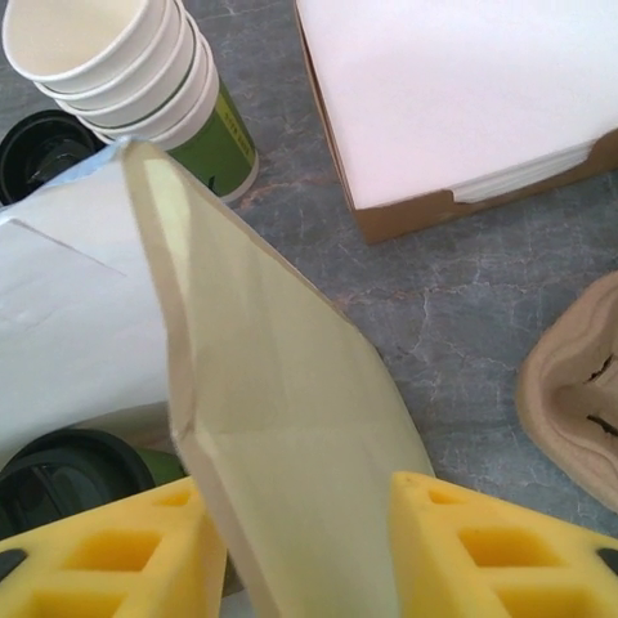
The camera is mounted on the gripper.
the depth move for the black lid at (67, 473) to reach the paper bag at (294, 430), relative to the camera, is closer
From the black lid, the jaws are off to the right as seen in the photo.
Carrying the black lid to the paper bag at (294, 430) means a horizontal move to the right in the frame.
